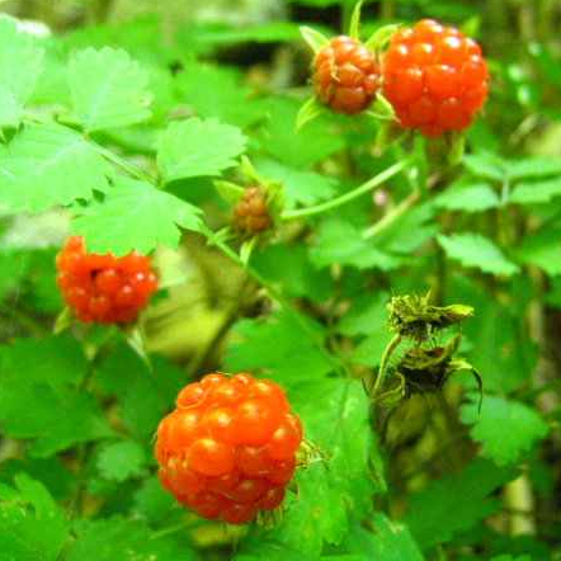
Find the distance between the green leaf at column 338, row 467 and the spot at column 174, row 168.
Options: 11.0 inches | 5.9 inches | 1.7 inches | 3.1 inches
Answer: 1.7 inches
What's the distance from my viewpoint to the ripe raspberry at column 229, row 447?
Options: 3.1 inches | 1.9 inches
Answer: 3.1 inches
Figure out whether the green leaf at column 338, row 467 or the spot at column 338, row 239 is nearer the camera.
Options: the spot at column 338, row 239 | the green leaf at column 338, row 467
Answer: the green leaf at column 338, row 467
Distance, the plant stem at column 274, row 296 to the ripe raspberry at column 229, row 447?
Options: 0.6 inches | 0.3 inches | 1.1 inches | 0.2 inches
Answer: 1.1 inches
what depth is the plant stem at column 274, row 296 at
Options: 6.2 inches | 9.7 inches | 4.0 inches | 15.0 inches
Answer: 4.0 inches
